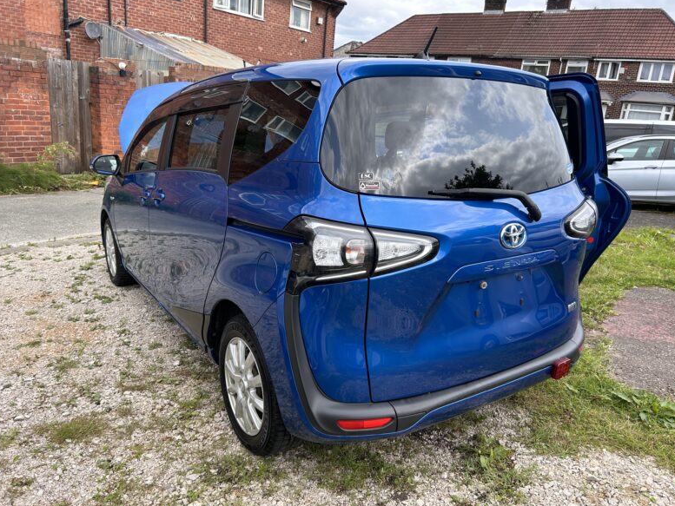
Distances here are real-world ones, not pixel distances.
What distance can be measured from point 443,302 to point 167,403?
5.89 feet

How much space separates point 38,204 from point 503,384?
786cm

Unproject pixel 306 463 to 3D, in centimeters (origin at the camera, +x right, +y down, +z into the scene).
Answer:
(-15, 100, 246)

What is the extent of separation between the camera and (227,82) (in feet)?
9.23

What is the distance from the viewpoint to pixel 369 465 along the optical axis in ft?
8.00

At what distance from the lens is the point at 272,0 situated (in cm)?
1797

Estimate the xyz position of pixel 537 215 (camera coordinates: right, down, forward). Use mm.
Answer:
(831, -155, 2138)

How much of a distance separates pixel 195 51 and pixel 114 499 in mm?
14237

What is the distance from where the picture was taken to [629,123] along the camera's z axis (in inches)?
446

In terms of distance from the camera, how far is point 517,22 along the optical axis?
36.0m

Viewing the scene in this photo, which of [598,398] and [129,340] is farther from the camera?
[129,340]

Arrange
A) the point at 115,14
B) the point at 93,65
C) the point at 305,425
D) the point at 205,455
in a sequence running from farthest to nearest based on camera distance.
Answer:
the point at 115,14
the point at 93,65
the point at 205,455
the point at 305,425

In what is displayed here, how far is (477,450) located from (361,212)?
4.77ft

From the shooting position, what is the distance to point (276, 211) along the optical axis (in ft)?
6.82

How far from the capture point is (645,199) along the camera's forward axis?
1016 centimetres

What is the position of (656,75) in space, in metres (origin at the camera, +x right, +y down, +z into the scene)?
(19.86, -11.04, 31.95)

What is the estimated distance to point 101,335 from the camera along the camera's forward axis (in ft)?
12.4

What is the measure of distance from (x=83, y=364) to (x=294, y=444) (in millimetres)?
1771

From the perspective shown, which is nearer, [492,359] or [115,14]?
[492,359]

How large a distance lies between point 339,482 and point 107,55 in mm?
14008

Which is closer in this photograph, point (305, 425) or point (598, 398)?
point (305, 425)

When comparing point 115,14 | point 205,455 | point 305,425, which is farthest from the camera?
point 115,14

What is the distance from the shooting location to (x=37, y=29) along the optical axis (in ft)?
41.1
